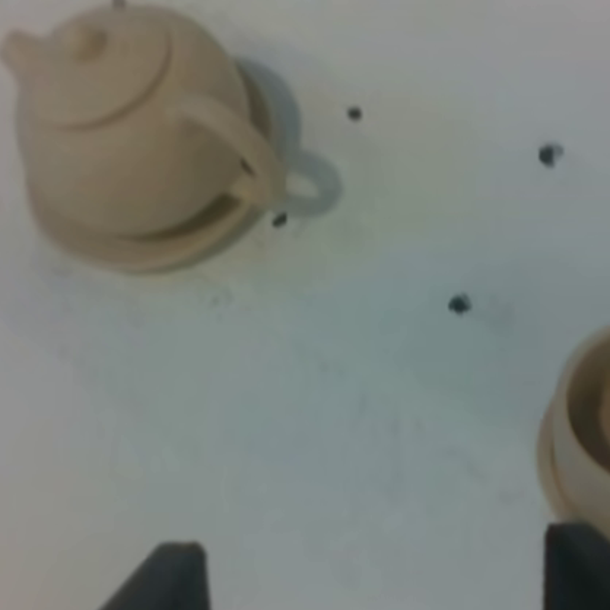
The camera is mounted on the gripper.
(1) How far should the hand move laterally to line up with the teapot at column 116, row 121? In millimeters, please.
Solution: 78 millimeters left
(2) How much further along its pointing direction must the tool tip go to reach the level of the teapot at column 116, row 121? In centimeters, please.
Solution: 21.4 centimeters
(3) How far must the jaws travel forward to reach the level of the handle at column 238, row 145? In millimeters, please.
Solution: 211 millimeters
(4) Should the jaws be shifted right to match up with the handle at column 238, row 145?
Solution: No
